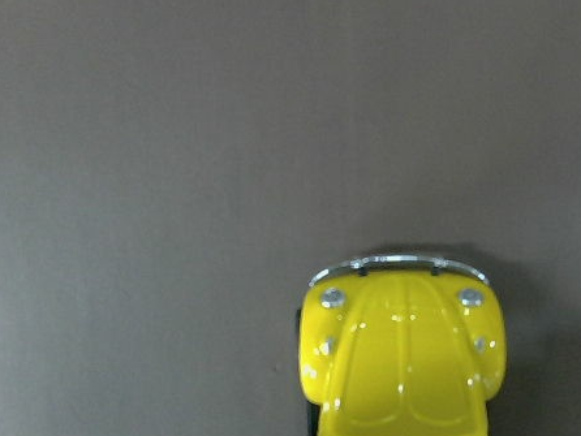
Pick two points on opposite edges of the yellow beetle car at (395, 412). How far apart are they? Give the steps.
Real size: about 3.5 cm
Opposite edges: (318, 412), (485, 412)
Size in pixels = 485 - 318 = 167 px
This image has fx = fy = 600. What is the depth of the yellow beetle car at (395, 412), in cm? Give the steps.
Depth = focal length * real size / size in pixels = 600 * 3.5 / 167 = 12.6 cm
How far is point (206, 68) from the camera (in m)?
0.153
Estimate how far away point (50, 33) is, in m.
0.154
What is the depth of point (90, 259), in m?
0.161
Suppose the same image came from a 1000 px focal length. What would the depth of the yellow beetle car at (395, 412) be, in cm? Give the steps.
Depth = focal length * real size / size in pixels = 1000 * 3.5 / 167 = 21.0 cm
